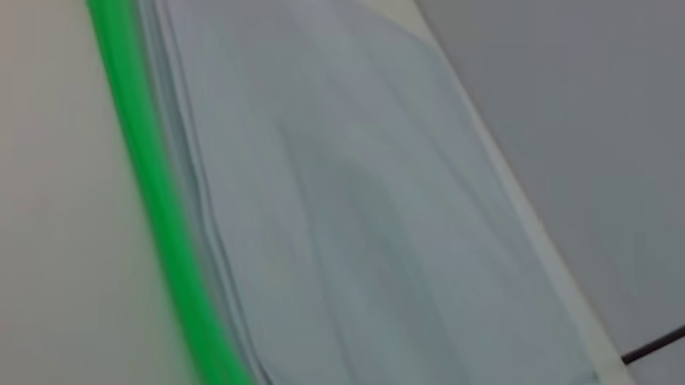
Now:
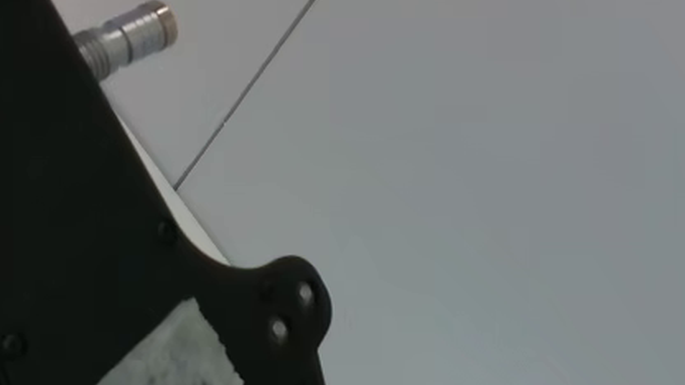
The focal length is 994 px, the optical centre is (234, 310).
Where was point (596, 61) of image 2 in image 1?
out of view
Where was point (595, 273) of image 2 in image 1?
out of view
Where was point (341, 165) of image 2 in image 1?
out of view
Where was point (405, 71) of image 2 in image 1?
out of view
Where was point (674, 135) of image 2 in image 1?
out of view
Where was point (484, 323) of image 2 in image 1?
out of view
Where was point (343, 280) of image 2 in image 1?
out of view
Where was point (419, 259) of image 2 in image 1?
out of view
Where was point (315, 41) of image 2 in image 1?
out of view
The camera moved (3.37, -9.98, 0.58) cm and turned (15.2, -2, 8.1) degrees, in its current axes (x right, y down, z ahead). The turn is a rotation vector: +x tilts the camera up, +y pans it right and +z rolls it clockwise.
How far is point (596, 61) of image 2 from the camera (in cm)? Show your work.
In image 1: out of view, so can't triangulate
Depth ~ 46.9 cm
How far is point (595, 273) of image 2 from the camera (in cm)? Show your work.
In image 1: out of view, so can't triangulate
Depth ~ 46.4 cm
